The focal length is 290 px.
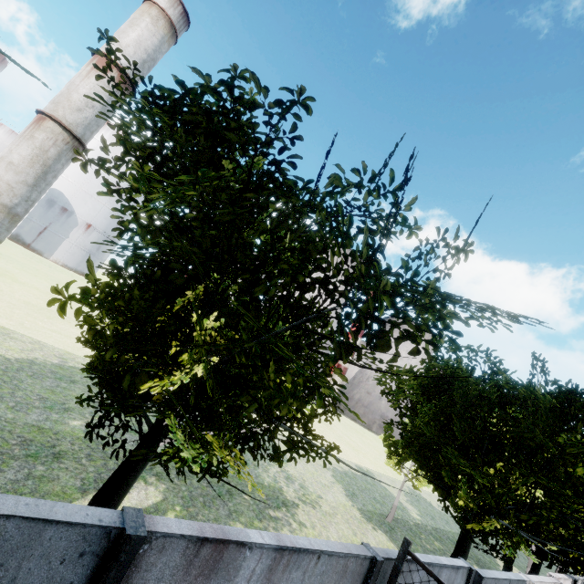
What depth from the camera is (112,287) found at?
4.62m

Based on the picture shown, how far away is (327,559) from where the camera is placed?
2895mm

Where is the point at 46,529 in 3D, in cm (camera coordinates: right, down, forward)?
(-137, 132, 162)

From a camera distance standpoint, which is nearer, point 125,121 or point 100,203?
point 125,121

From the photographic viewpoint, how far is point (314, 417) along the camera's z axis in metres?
6.05

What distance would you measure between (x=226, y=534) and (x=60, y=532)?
1165mm

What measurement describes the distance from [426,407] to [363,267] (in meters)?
11.6

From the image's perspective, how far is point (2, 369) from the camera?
427 inches

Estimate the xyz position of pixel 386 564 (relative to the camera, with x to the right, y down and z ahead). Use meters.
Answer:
(1.12, 3.23, 3.46)

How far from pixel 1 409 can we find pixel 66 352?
8.28 m

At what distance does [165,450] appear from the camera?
5121 mm

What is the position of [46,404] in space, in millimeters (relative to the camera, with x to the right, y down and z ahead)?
(-8548, 3932, 10188)

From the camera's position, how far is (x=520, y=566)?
25.9 metres

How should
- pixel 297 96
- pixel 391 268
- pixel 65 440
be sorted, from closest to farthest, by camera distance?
pixel 297 96 < pixel 391 268 < pixel 65 440

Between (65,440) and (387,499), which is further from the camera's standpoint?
(387,499)

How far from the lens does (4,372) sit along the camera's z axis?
1067 centimetres

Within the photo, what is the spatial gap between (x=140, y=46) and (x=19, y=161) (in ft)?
71.3

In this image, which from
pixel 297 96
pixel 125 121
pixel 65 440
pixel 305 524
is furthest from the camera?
pixel 305 524

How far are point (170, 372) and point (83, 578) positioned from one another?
2323mm

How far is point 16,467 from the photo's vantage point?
274 inches

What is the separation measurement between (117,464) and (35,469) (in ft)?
7.63

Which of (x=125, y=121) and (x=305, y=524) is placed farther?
(x=305, y=524)

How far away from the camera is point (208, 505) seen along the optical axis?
9.59 meters
